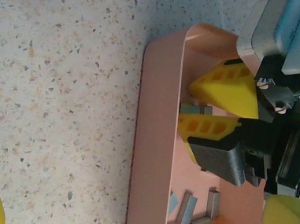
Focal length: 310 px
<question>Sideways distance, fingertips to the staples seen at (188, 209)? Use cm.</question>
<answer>4.9 centimetres right, more or less.</answer>
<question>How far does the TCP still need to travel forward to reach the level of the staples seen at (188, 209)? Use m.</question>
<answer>0.123 metres or so.</answer>
